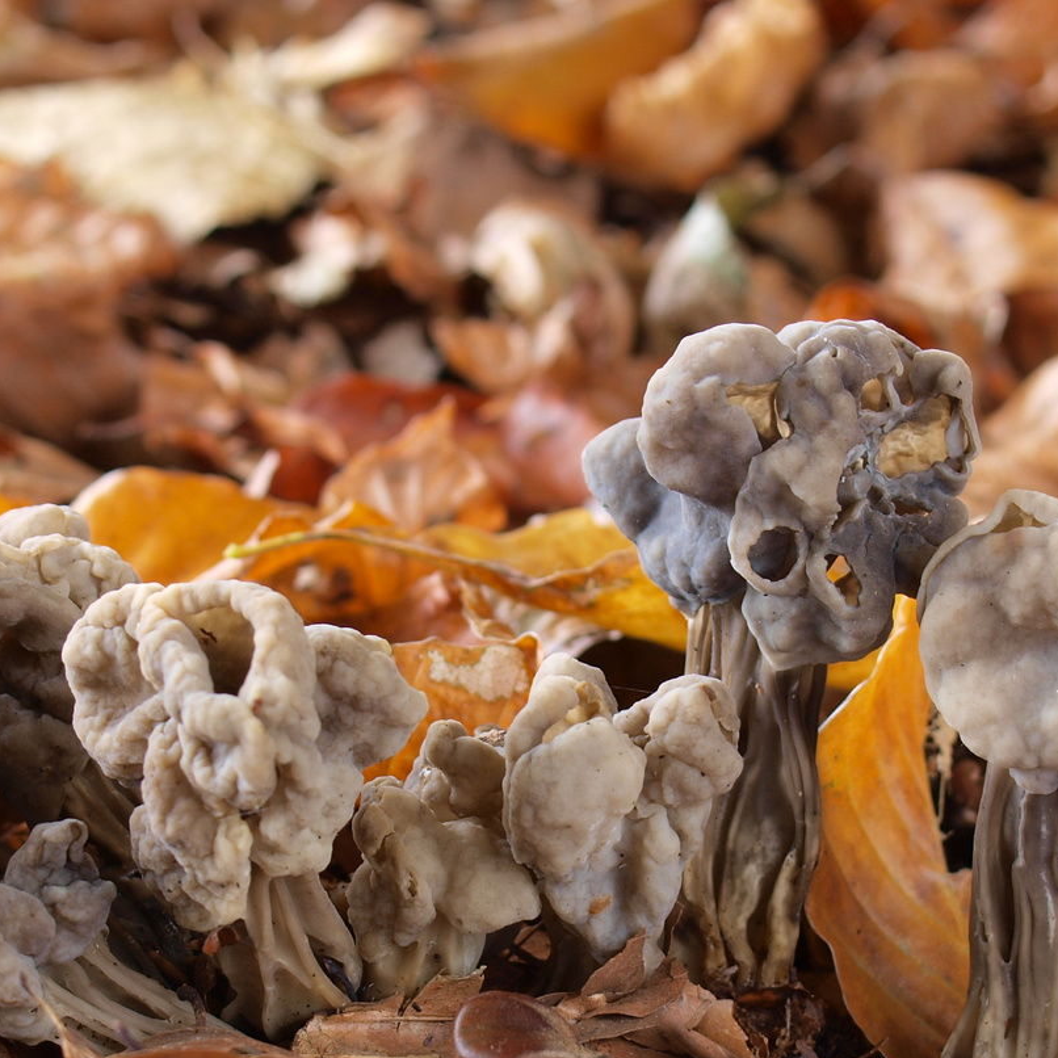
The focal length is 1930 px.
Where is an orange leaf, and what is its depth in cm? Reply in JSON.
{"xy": [891, 863], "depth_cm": 28.0}
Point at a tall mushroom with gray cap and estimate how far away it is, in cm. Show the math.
Location: (784, 570)
Edge pixels: (738, 977), (811, 327)
Apparent size = sqrt((811 - 738)**2 + (977 - 327)**2) = 654 px
Physical size ~ 8.2 cm
Depth = focal length * physical size / apparent size = 1930 * 8.2 / 654 = 24.2 cm
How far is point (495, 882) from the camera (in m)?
0.245
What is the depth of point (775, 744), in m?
0.267
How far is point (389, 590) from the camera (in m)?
0.356
